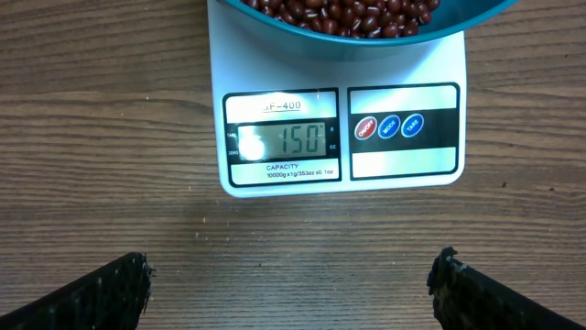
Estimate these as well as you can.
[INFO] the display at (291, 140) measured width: 2.0 centimetres
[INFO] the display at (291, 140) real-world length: 5.1 centimetres
